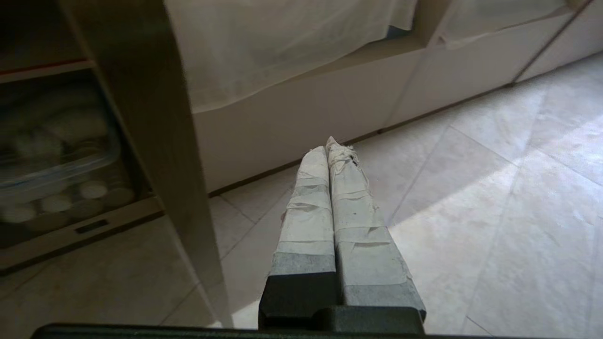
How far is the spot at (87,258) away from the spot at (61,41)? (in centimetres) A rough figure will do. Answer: 57 cm
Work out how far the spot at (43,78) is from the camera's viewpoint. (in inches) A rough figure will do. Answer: 30 in
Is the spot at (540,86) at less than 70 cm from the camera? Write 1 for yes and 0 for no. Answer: 0
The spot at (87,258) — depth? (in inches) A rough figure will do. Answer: 32 in
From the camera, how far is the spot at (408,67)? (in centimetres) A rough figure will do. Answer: 93 cm
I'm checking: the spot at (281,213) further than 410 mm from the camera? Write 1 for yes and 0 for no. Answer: 1
